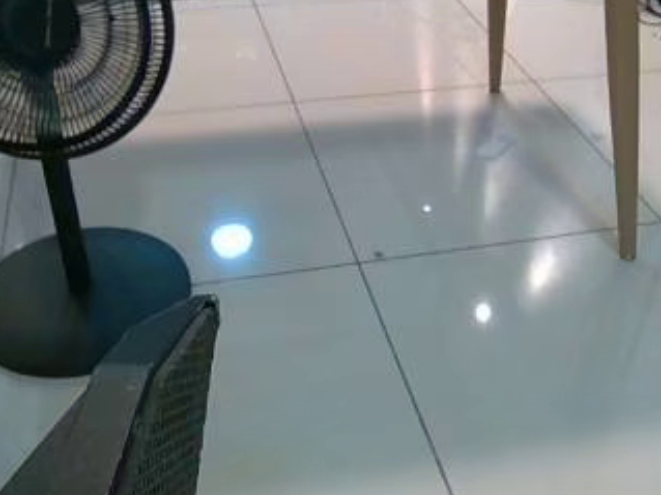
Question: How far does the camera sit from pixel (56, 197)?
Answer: About 109.2cm

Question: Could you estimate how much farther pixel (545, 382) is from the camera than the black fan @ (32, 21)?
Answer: About 17.5cm

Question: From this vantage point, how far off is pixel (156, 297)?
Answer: About 119.0cm

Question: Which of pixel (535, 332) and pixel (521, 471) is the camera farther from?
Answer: Pixel (535, 332)

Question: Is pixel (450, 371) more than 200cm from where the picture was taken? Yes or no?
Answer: No

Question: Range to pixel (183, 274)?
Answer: About 123.1cm

